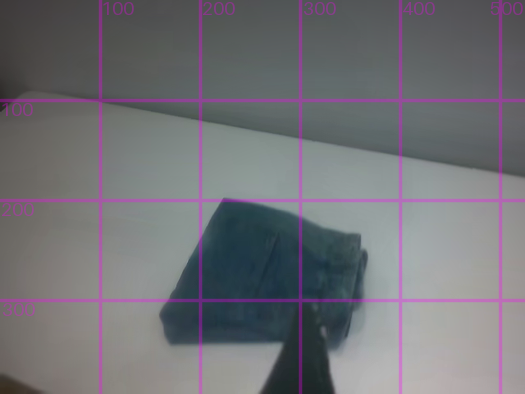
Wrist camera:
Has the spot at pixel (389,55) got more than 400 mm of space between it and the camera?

Yes.

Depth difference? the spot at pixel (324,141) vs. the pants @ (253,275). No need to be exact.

~308 mm.

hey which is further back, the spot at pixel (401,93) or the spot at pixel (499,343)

The spot at pixel (401,93).

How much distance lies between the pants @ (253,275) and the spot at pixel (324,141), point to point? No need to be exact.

~408 mm.

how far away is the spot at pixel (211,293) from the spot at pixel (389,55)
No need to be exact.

~484 mm.

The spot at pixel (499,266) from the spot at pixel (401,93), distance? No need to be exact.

~338 mm.

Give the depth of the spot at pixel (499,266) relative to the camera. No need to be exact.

~710 mm.

